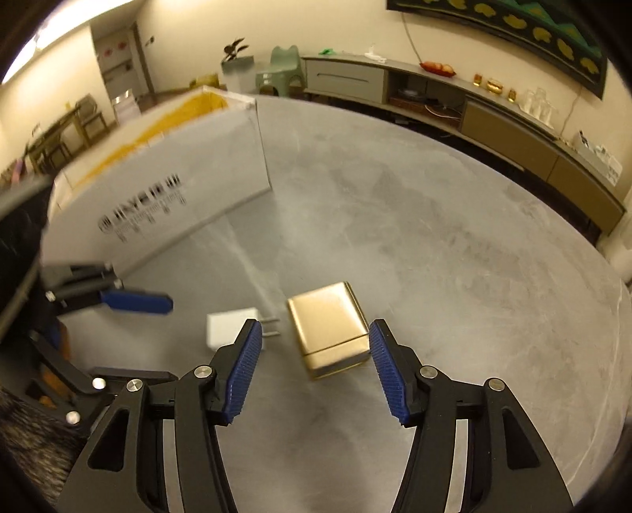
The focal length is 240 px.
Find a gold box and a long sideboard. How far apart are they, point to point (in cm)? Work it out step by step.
Gold box: at (328, 328), depth ≈ 14.9 cm
Long sideboard: at (494, 118), depth ≈ 81.4 cm
Difference across the image ≈ 118.5 cm
Depth difference = 81.4 - 14.9 = 66.5 cm
Straight-line distance = sqrt(difference across the image^2 + depth difference^2) = sqrt(118.5^2 + 66.5^2) = 135.9 cm
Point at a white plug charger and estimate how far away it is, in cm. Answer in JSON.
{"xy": [225, 330], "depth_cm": 18.4}
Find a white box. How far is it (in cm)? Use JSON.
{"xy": [170, 186], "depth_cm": 21.2}
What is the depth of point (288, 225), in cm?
26.8
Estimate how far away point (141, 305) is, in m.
0.149
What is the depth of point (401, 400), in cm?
6.6
